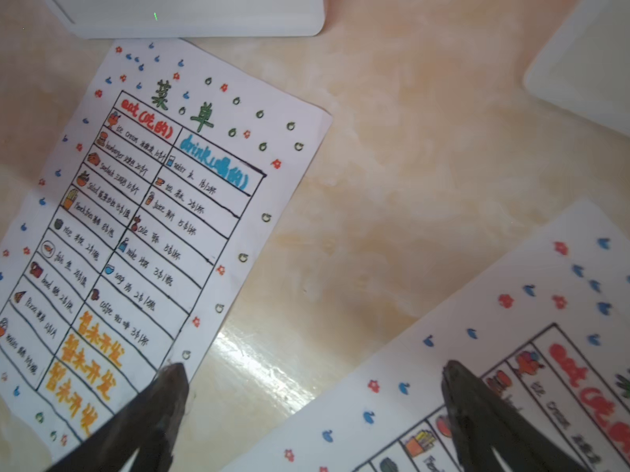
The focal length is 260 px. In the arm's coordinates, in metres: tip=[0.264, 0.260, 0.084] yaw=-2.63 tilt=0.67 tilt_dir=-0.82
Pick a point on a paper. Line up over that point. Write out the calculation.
Paper: at (103, 295)
Going straight down, the gripper lands at: (333, 337)
Offset right in the image ≈ -0.174 m
Offset up in the image ≈ 0.020 m
Image right, in the arm's axes = (cos(yaw), sin(yaw)) = (cos(-2.63), sin(-2.63)) = (-0.872, -0.490)
Image up, in the arm's axes = (-sin(yaw), cos(yaw)) = (0.490, -0.872)
Move = offset right · image right + offset up · image up = -0.174 · (-0.872, -0.490) + 0.020 · (0.490, -0.872) = (0.162, 0.068) m
Target = tip + move = (0.264, 0.260) + (0.162, 0.068) = (0.426, 0.328) m
Distance to move = √(0.162² + 0.068²) = 0.176 m
Lined up before the move (within 0.02 m)? 0.176 ≥ 0.02, so no
